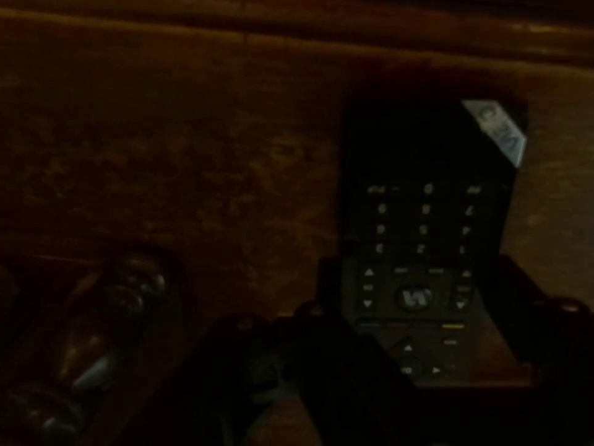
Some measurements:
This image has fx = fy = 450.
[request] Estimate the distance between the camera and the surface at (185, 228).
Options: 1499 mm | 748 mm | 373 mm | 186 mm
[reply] 186 mm
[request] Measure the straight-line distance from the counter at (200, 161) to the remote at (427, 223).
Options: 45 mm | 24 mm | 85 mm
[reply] 85 mm
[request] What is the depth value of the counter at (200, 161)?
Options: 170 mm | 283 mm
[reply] 170 mm
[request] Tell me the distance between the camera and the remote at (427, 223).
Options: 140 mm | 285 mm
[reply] 140 mm
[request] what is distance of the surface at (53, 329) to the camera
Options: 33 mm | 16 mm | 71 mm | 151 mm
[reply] 151 mm
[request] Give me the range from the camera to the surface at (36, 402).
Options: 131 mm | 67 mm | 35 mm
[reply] 131 mm
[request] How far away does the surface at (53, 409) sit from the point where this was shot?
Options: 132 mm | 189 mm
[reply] 132 mm
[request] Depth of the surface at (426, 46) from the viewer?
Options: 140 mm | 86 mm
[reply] 140 mm
